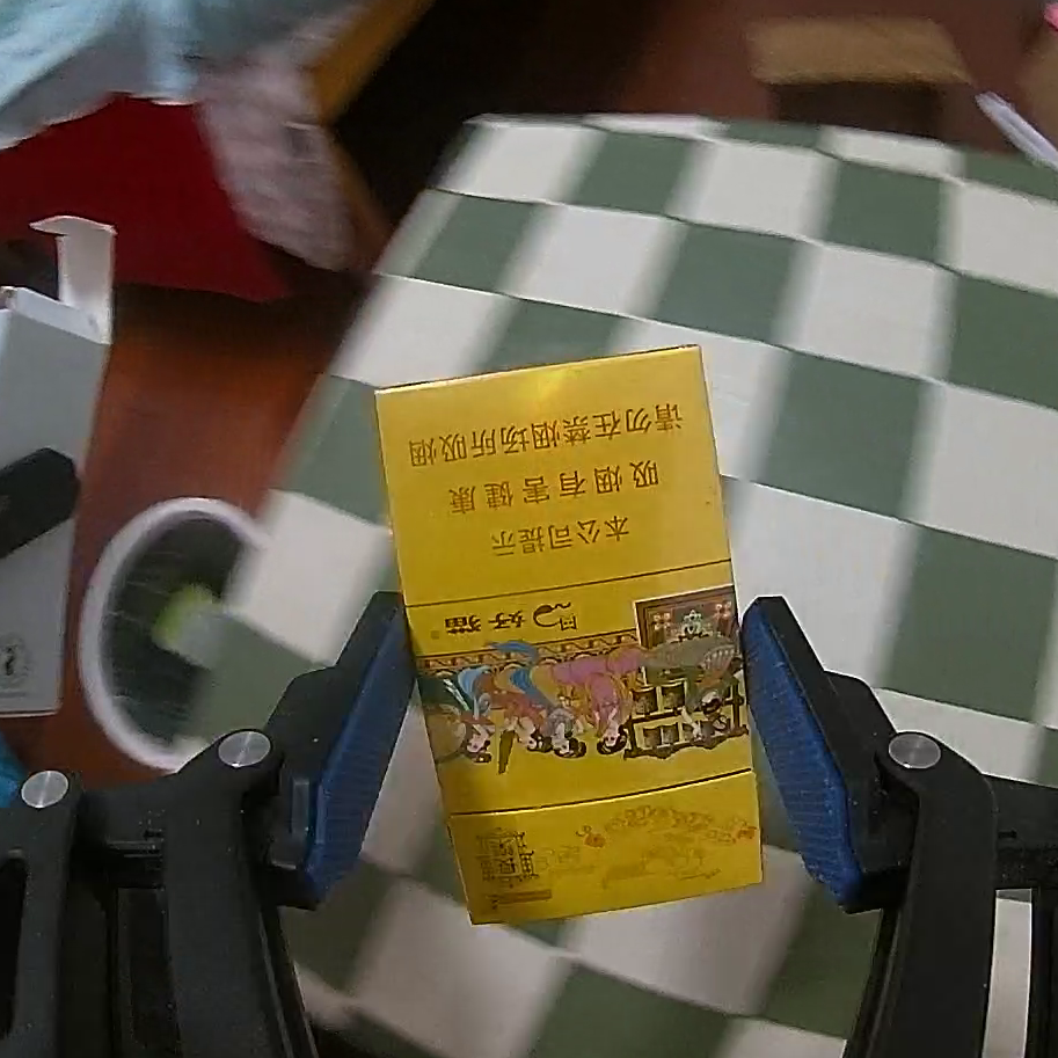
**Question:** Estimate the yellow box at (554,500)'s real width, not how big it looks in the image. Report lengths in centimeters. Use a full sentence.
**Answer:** In reality, the yellow box at (554,500) is 5.5 cm wide.

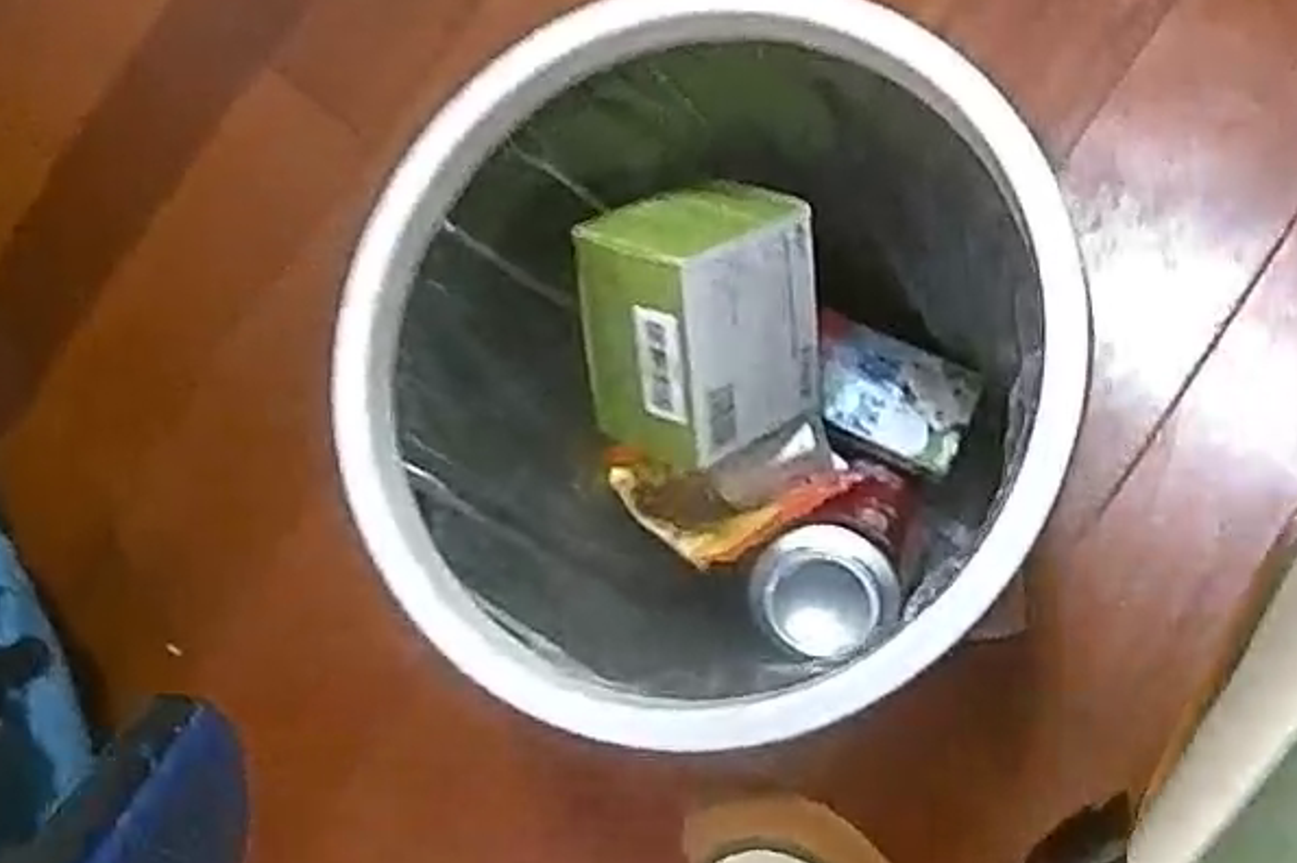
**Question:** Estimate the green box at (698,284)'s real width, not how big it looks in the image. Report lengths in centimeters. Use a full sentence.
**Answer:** In reality, the green box at (698,284) is 9.0 cm wide.

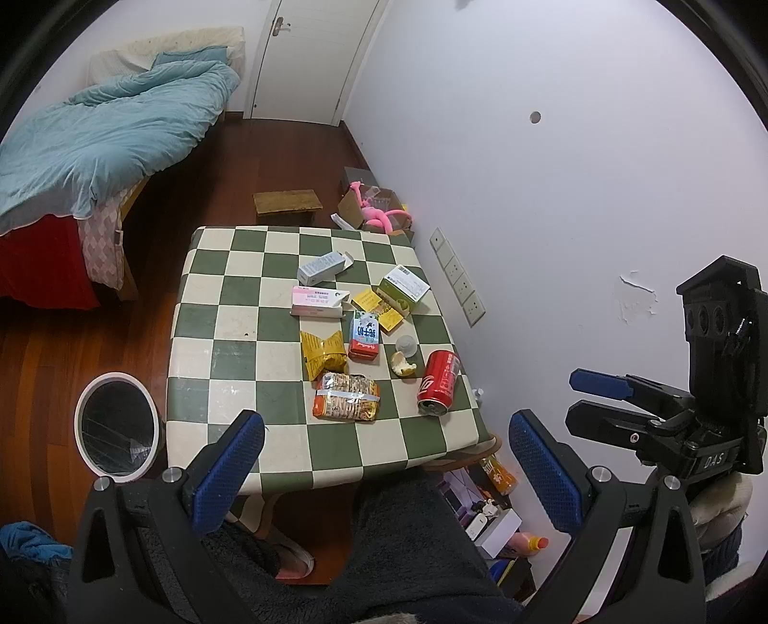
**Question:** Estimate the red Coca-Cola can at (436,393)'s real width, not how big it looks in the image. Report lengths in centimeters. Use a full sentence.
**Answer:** In reality, the red Coca-Cola can at (436,393) is 5.6 cm wide.

